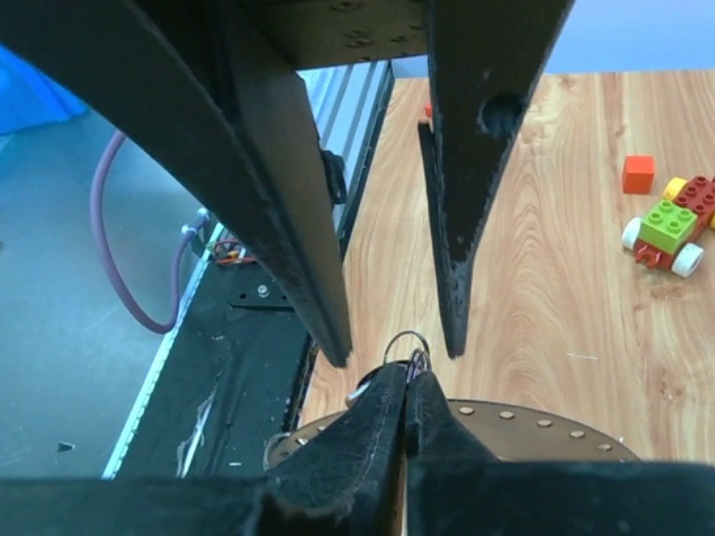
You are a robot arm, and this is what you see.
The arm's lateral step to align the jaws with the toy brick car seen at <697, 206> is 22.8 cm right.
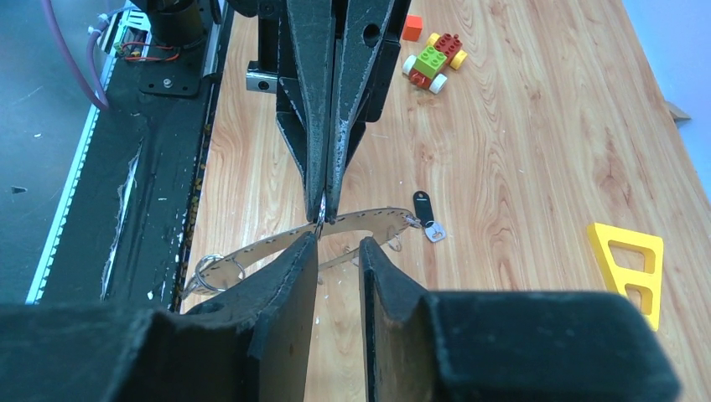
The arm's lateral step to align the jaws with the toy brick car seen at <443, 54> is 12.9 cm right.
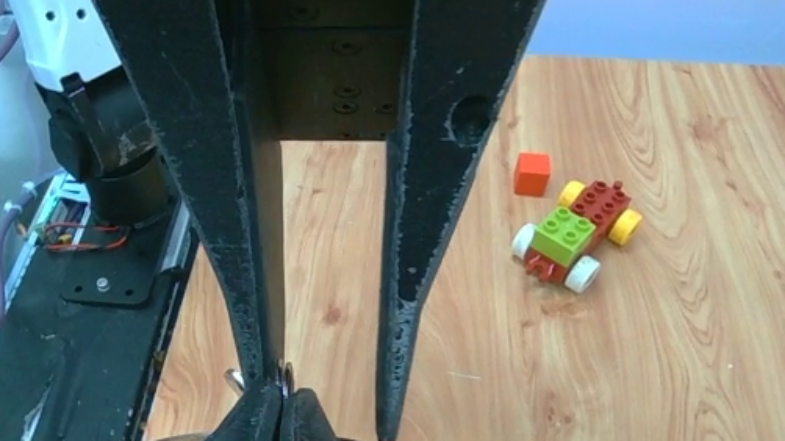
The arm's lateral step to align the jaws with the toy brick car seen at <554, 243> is 18.0 cm right.
